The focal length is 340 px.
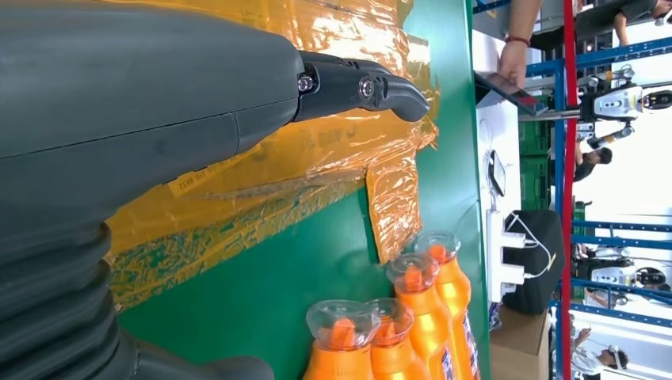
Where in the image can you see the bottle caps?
(341, 324)

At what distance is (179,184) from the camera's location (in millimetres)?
211
